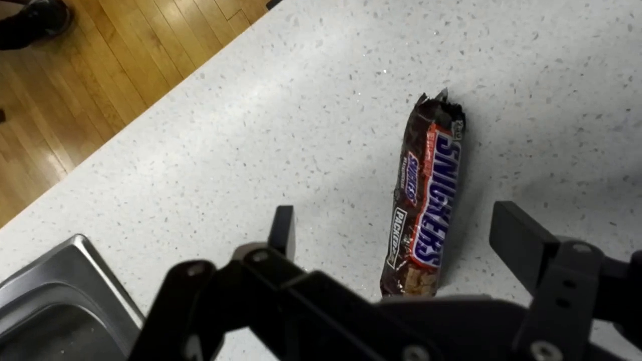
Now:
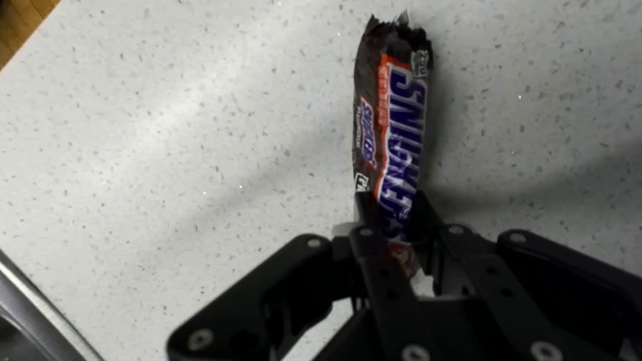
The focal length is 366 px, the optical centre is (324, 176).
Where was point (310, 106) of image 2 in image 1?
[363, 149]
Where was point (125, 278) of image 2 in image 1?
hidden
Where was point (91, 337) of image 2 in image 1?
hidden
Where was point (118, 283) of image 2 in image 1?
hidden
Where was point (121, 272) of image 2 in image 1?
hidden
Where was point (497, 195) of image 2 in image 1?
hidden
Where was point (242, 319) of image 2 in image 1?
on the gripper
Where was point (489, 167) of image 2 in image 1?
hidden
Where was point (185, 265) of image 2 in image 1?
hidden
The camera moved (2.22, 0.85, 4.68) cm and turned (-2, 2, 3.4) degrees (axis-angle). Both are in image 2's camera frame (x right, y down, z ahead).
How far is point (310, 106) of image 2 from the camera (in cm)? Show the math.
Match in image 1: (363, 149)
Lens distortion: small
With the camera's turn undone = (363, 149) rotated by (2, -2, -3.4) degrees = (348, 134)
Shift in x = 348 - 310 = 38 px
Pixels from centre = 348 - 324 = 24 px
Depth = (focal length * move right - pixels from centre * move ahead) / shift = (366 * 2.22 - 24 * 4.68) / 38 = (812.52 - 112.32) / 38 = 700.2 / 38 = 18.4 cm
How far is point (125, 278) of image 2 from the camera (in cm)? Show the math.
Match in image 1: hidden, so can't triangulate
Depth by eye: about 23.4 cm
